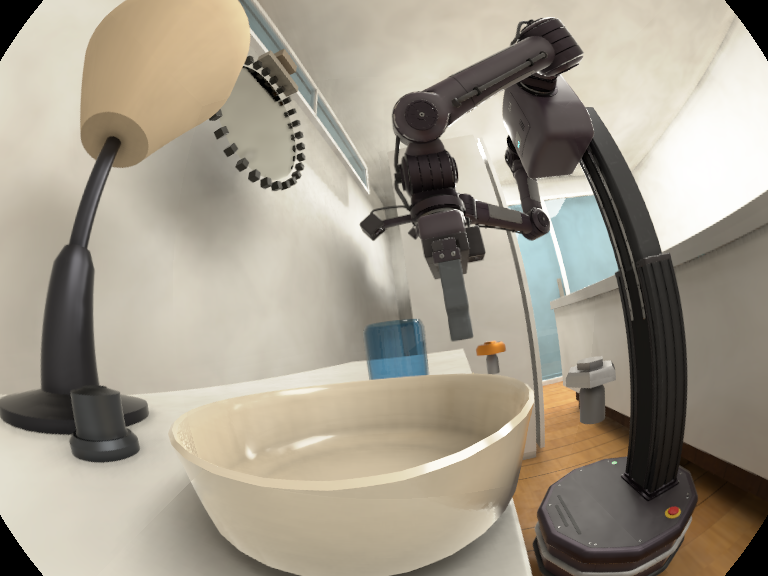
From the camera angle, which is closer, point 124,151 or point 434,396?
point 434,396

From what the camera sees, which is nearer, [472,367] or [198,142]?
[198,142]

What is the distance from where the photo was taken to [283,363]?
3.601 ft

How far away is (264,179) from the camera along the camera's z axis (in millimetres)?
742

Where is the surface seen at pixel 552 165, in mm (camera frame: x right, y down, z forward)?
(506, -368, 638)

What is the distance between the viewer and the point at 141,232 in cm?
52.1

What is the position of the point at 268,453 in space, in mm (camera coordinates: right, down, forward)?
(-61, 87, 114)

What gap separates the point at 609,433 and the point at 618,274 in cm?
133.4

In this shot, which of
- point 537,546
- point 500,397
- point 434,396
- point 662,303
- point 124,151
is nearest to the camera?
point 500,397

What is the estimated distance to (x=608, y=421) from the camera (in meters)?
1.251

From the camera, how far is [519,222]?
0.746 metres

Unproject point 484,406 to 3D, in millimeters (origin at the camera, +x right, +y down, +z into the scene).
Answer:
(47, 56, 113)

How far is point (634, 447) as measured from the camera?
434 mm

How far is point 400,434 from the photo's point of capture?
0.142 meters

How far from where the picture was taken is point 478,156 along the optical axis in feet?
5.287

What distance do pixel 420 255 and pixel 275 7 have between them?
1.957 m

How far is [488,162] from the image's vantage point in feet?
5.251

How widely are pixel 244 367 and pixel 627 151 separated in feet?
16.120

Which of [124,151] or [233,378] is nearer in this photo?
[124,151]

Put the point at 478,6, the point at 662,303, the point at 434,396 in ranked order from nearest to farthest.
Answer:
the point at 434,396 → the point at 662,303 → the point at 478,6

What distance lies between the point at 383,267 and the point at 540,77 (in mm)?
2849

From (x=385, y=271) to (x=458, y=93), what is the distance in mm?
3035

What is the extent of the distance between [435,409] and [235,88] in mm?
989
